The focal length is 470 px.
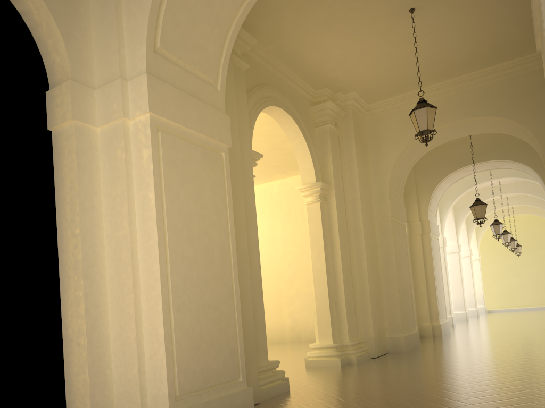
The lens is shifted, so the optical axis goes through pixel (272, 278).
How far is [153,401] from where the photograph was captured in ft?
16.0

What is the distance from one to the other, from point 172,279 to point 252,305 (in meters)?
2.75

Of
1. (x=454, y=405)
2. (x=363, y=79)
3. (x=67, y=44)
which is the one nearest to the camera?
(x=67, y=44)

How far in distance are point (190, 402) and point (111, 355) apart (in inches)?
39.5

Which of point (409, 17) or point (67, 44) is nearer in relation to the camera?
point (67, 44)

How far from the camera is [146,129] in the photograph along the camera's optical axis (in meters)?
4.98

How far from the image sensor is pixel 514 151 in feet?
48.4

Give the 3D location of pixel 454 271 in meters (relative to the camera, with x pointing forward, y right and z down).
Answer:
(24.19, 9.43, -0.34)

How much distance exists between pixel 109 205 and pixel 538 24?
173 inches

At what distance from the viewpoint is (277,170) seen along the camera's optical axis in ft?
58.7

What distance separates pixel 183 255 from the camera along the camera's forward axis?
518cm

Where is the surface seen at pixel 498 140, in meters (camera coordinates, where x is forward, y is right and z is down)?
(14.99, 7.28, -4.44)

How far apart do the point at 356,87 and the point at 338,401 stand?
8030 mm

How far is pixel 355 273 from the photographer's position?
11.6m

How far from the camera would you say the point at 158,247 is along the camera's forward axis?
4867 millimetres

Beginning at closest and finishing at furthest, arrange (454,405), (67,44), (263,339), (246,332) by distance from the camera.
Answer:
(67,44)
(454,405)
(246,332)
(263,339)

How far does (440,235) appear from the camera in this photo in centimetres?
2088

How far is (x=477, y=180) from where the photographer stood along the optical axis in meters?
20.2

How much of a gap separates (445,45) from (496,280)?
95.0 ft

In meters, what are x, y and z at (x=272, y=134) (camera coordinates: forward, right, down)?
(14.16, -0.01, -4.38)

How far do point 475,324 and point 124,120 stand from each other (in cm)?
1912

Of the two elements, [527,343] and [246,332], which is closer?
[246,332]
